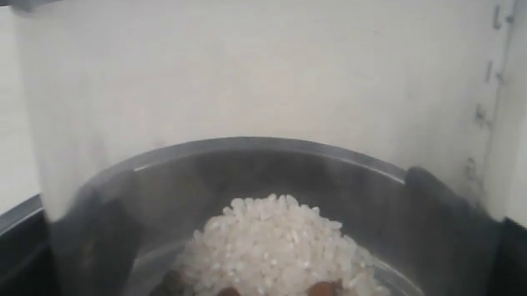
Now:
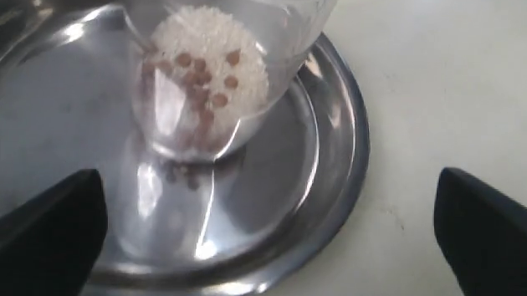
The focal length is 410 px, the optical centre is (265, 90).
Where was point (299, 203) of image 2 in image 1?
out of view
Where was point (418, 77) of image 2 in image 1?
out of view
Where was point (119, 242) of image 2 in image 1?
out of view
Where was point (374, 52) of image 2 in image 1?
out of view
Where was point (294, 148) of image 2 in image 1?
out of view
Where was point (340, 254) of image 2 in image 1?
out of view
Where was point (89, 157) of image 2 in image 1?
out of view
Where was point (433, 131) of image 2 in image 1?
out of view
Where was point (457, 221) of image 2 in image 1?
on the gripper
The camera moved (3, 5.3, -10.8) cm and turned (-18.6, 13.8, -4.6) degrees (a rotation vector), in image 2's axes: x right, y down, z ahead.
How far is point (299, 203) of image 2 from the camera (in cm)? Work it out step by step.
In image 1: out of view, so can't triangulate
Estimated depth: about 23.0 cm
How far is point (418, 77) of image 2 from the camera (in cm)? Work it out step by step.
In image 1: out of view, so can't triangulate
Estimated depth: about 34.6 cm
